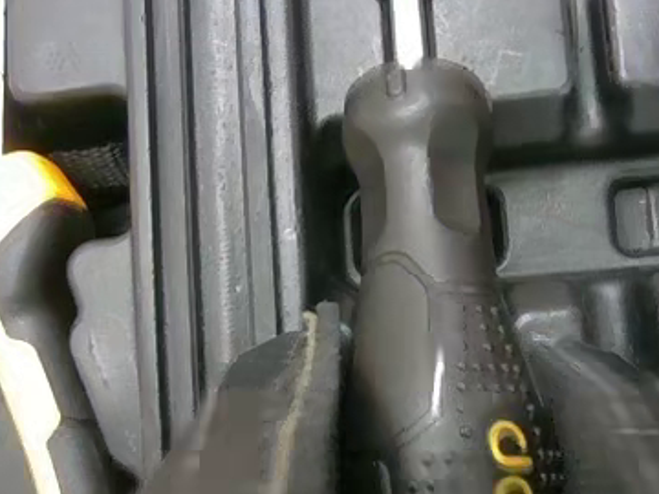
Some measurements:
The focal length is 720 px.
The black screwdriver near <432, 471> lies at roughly 6.9cm from the camera.
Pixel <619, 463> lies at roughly 6.1cm from the camera.
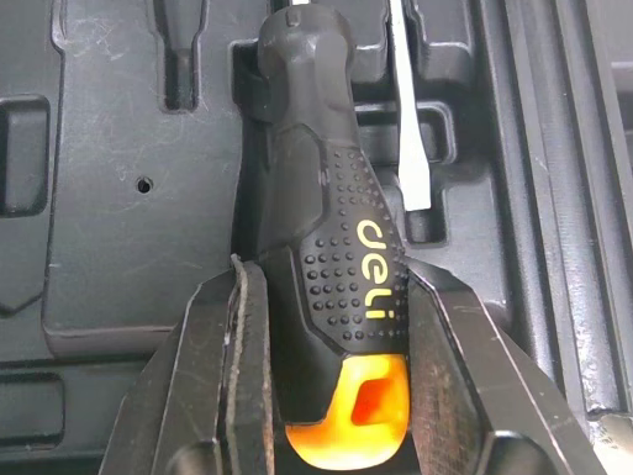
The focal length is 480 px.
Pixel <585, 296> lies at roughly 10.3cm from the camera.
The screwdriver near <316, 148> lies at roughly 8.3cm from the camera.
